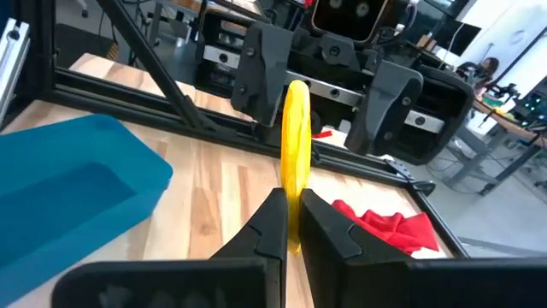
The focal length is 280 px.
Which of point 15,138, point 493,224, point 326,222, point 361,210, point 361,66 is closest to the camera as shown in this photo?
point 326,222

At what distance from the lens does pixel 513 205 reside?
3.160 meters

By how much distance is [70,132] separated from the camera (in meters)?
0.306

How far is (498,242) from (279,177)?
2.830m

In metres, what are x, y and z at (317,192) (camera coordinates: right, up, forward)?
(0.081, -0.072, 0.498)

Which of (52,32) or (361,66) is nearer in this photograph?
(361,66)

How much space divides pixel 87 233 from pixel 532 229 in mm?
3977

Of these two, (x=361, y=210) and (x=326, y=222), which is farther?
(x=361, y=210)

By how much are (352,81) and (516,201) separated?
4274 millimetres

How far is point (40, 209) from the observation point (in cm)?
28.2

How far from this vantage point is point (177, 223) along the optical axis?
334 millimetres

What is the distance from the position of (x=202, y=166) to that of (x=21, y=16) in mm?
283

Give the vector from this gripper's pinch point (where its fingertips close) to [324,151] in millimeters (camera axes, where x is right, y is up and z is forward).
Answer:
(101, 21, 487)

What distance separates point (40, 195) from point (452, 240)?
65.2 centimetres

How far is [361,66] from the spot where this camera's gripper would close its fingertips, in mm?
118

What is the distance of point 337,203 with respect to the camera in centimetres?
41.6

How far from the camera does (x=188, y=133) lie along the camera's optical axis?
46.3 cm

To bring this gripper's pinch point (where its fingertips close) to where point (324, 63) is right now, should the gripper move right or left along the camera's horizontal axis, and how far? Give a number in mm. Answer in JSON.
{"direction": "right", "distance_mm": 23}

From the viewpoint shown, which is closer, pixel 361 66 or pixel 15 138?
pixel 361 66

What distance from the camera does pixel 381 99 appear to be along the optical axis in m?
0.162

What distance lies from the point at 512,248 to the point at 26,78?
130.21 inches

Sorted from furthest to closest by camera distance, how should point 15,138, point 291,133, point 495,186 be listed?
point 495,186 → point 15,138 → point 291,133

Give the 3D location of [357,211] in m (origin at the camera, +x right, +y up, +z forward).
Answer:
(0.155, -0.108, 0.504)

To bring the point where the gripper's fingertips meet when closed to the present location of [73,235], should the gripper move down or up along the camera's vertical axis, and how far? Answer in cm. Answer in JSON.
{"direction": "down", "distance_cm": 5.0}

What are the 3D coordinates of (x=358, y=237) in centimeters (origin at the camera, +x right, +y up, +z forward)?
(2.1, -2.1, 6.7)

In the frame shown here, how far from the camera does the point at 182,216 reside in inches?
13.56

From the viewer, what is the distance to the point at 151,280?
0.036 m
